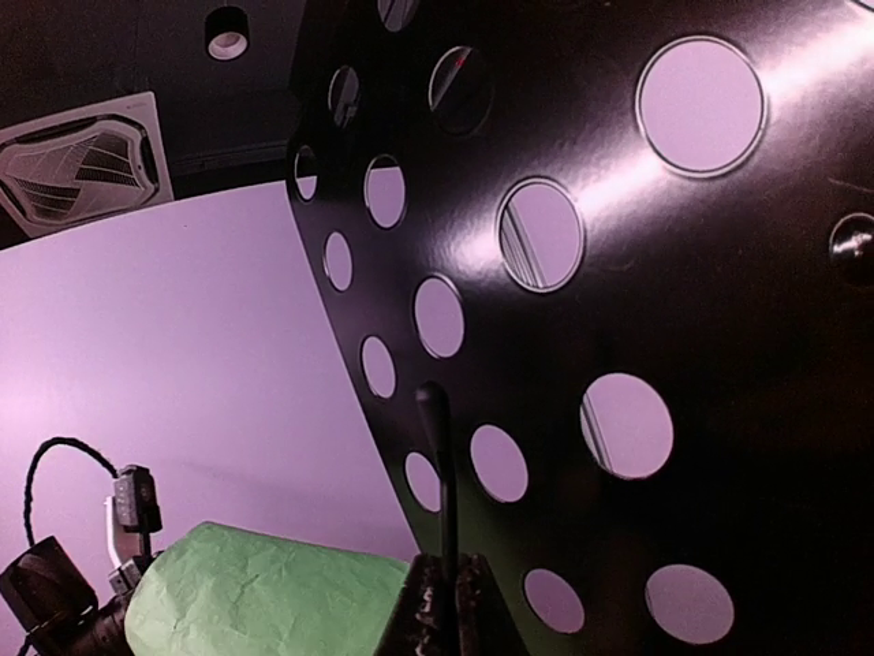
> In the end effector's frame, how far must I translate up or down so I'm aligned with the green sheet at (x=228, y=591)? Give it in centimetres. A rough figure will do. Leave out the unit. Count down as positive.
15
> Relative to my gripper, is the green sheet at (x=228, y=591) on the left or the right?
left
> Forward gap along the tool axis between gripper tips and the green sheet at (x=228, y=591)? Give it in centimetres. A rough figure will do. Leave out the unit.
8
